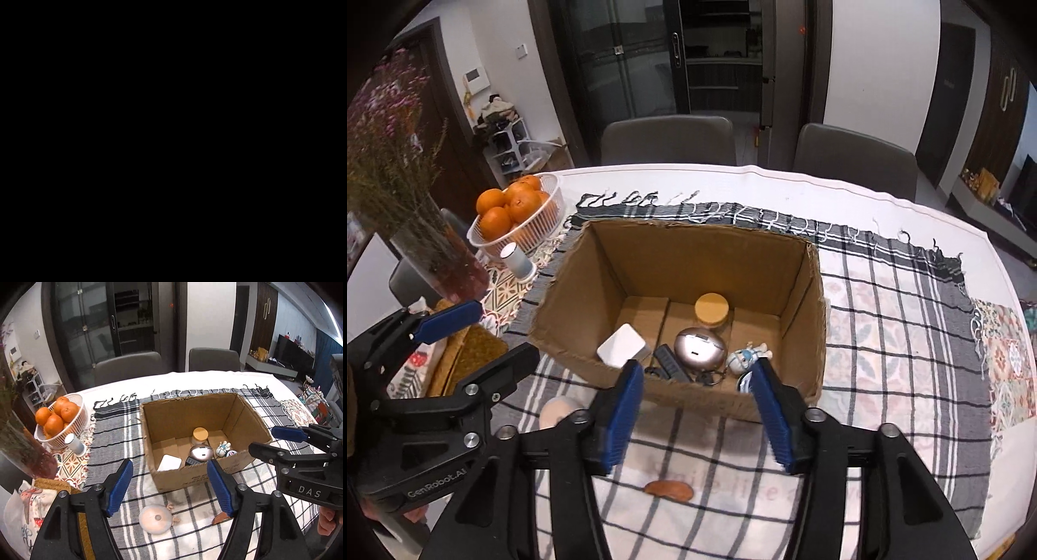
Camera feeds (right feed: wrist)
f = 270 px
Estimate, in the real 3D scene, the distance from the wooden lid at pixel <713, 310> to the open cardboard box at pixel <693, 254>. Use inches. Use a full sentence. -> Measured point to point, the wooden lid at pixel <713, 310> and the open cardboard box at pixel <693, 254> are 2.9 inches apart.
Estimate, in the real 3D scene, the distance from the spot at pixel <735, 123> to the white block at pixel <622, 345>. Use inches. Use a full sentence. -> Measured point to point, the spot at pixel <735, 123> and the white block at pixel <622, 345> are 119.9 inches apart.
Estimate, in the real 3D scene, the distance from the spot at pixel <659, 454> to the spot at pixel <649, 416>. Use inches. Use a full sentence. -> Measured point to point, the spot at pixel <659, 454> and the spot at pixel <649, 416> are 1.9 inches apart.
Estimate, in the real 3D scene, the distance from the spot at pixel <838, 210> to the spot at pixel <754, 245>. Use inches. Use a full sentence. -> Measured point to point, the spot at pixel <838, 210> and the spot at pixel <754, 245> are 13.9 inches apart.
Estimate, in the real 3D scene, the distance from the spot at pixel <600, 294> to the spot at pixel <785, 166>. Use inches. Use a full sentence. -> Measured point to point, the spot at pixel <600, 294> and the spot at pixel <785, 166> are 65.6 inches apart.
